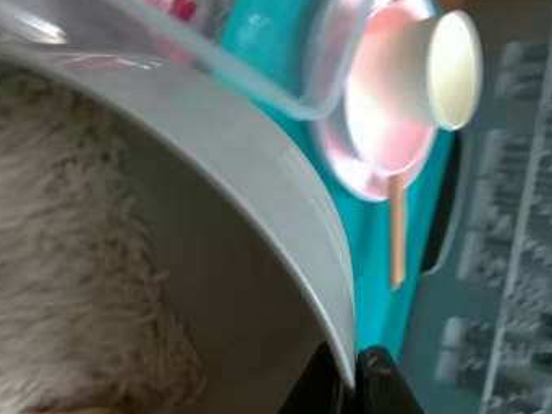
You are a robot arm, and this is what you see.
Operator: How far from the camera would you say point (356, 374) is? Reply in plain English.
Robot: The camera is separated from point (356, 374) by 8.5 centimetres.
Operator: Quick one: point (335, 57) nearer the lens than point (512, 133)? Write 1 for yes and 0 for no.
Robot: 1
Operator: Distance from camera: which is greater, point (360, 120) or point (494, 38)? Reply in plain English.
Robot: Ranking point (360, 120) and point (494, 38) by depth, the farther comes out as point (494, 38).
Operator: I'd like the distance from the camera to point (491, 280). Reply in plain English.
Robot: Point (491, 280) sits 47.5 centimetres from the camera.
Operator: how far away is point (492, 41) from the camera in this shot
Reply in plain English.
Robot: Point (492, 41) sits 52.2 centimetres from the camera.
